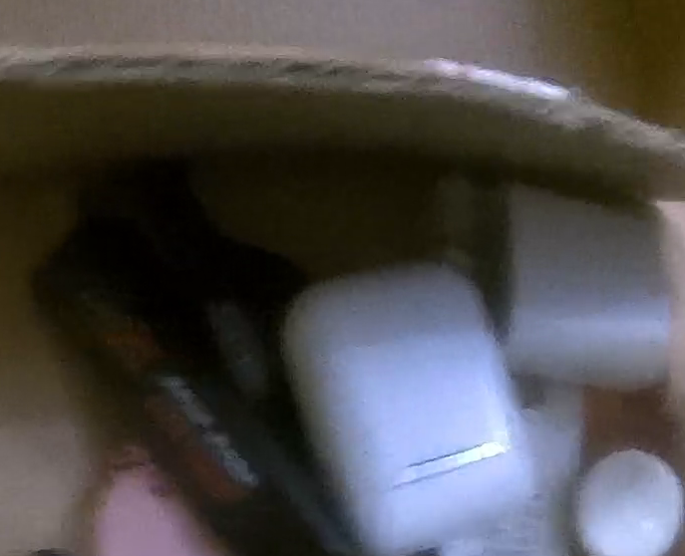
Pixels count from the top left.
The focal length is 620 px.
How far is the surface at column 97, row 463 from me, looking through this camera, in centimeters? 10.8
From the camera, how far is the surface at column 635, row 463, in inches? 5.0
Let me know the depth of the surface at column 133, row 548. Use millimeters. 93
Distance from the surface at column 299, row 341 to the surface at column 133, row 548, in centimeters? 4.7
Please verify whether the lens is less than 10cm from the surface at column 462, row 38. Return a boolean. false
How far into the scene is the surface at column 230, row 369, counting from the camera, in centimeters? 10.8
